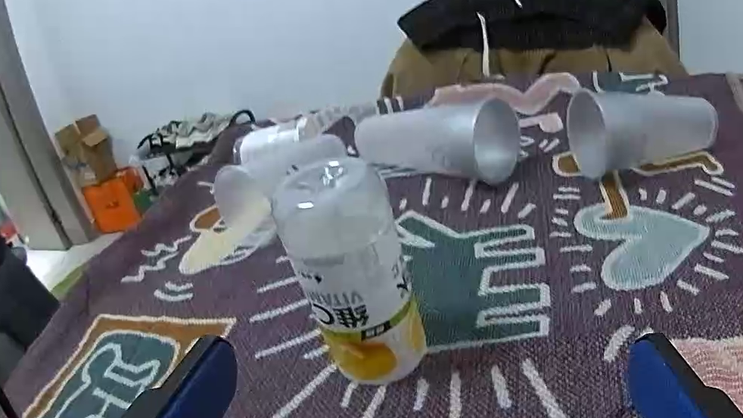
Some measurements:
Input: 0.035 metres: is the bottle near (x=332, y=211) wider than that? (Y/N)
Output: Y.
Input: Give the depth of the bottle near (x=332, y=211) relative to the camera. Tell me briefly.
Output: The depth of the bottle near (x=332, y=211) is 221 millimetres.
